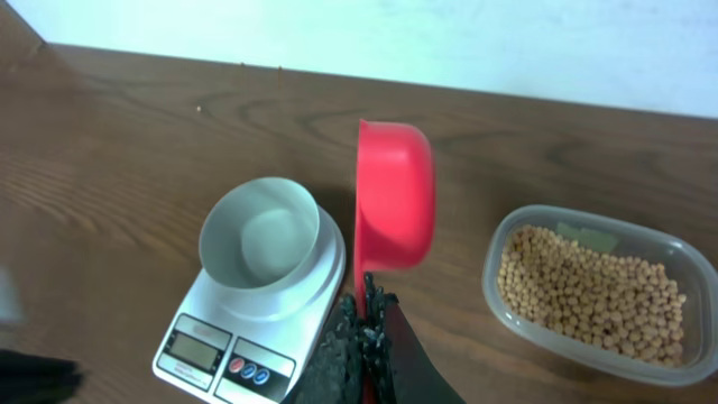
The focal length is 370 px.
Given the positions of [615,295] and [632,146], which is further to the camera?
[632,146]

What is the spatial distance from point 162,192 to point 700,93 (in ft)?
2.23

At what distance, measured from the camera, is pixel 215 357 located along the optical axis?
0.35 m

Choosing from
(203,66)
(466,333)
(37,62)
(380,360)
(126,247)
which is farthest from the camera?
(37,62)

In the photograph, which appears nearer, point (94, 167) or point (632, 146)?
point (632, 146)

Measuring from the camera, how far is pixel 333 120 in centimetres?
52.3

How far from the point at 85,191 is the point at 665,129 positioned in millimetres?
779

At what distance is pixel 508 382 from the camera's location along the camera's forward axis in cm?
31.8

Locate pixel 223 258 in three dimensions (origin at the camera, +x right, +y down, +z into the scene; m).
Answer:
(-0.132, 0.059, 0.363)

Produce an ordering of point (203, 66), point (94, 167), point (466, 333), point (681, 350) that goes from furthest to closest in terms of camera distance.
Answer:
point (203, 66), point (94, 167), point (466, 333), point (681, 350)

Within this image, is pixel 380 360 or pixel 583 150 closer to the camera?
pixel 380 360

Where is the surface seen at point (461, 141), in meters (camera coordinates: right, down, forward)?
(0.137, -0.075, 0.468)

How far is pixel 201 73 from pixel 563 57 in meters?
0.56

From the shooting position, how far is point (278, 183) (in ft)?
1.22

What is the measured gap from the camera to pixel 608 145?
0.43 meters

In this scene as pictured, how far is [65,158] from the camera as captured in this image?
57.7 cm

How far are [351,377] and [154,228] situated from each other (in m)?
0.48

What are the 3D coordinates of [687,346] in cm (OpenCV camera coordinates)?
(24.4, 10.8, 26.6)

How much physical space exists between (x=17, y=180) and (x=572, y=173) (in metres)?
0.80

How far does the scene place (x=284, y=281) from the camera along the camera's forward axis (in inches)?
12.39

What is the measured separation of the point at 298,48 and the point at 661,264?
516 millimetres

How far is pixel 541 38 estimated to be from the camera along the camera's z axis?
424 millimetres

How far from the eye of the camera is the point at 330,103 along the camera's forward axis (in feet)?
1.78
